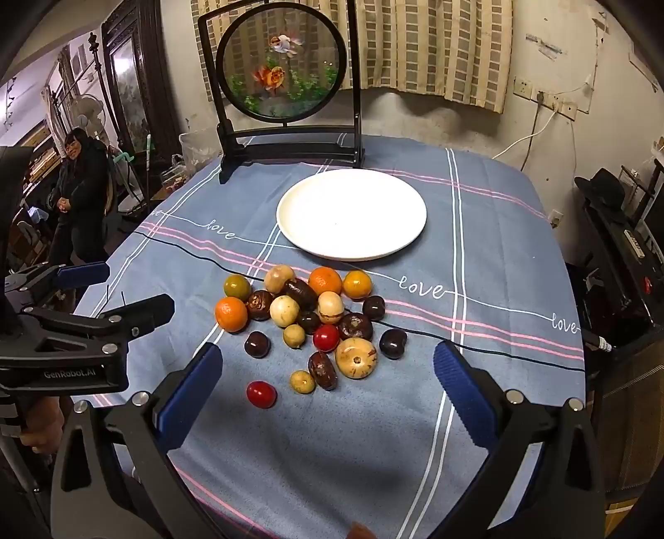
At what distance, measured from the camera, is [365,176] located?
494 millimetres

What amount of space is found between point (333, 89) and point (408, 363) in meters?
0.515

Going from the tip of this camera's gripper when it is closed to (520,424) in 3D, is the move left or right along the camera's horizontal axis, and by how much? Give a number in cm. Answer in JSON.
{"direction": "right", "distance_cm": 5.6}

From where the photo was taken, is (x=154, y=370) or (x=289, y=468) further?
(x=154, y=370)

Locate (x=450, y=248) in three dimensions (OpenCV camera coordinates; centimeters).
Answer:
(19.4, -3.5, 37.4)

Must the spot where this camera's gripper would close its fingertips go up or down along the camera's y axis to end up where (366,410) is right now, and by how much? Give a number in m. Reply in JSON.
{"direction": "down", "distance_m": 0.114}

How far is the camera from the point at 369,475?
19.4 cm

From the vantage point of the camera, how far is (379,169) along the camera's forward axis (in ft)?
1.779

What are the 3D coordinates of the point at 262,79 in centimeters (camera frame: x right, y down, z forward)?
(-14.8, -42.5, 43.5)

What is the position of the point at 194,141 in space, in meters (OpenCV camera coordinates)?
(-0.681, -0.655, 1.037)

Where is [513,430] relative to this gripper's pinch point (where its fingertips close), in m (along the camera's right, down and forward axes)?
(0.053, 0.010, -0.081)

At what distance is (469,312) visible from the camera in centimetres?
29.9

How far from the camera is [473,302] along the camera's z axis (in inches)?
12.14

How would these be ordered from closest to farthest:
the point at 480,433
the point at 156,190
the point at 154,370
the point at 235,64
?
the point at 480,433, the point at 154,370, the point at 235,64, the point at 156,190

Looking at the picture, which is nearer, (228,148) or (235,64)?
(235,64)

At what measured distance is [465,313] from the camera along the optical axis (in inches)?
11.80

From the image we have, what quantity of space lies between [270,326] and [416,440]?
0.230 m

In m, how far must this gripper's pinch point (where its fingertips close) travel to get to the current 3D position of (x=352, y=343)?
0.145

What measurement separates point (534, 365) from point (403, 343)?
0.188 meters

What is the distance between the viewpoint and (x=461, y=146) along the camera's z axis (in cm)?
96.3

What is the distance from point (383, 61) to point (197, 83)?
1086 millimetres

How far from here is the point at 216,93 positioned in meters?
0.465

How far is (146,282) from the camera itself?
38.8cm

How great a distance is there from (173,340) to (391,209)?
1.389 ft

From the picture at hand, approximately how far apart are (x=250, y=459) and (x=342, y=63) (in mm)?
649

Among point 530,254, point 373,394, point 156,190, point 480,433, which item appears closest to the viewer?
point 480,433

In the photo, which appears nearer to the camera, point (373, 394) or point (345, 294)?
point (373, 394)
